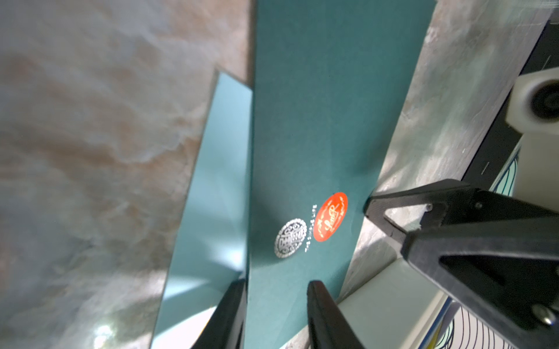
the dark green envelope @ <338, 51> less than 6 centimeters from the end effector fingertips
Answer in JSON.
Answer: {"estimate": false}
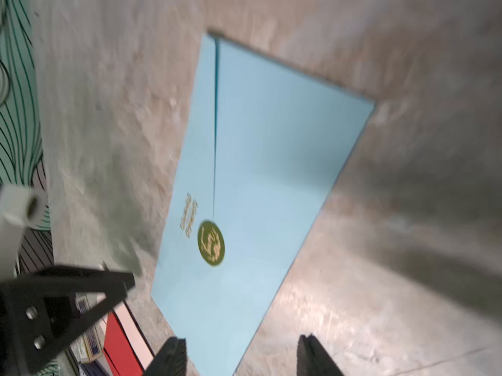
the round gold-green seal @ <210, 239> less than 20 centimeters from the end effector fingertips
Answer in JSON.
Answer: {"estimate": true}
